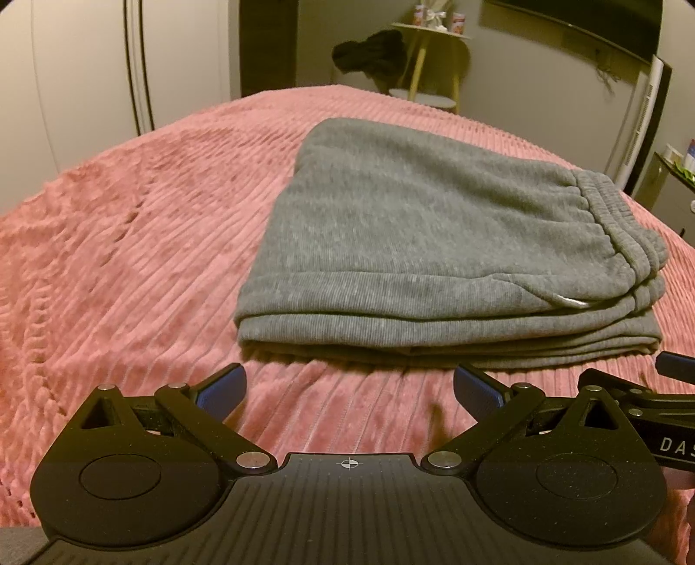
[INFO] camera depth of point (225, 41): 102 centimetres
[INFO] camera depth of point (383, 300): 17 centimetres
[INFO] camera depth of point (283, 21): 186 centimetres
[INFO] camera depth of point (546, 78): 126 centimetres
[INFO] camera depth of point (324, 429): 15 centimetres
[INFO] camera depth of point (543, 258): 21 centimetres
